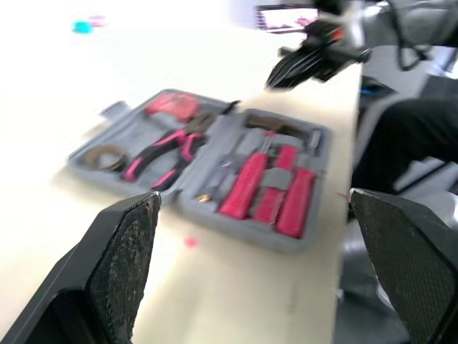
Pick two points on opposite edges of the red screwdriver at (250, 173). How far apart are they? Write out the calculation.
True size ≈ 2.2 cm
Endpoints: (241, 169), (261, 179)
Size in pixels = √((261 - 241)² + (179 - 169)²) = 22 px
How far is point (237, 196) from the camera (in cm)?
24.8
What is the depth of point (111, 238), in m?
0.07
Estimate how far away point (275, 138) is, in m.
0.33
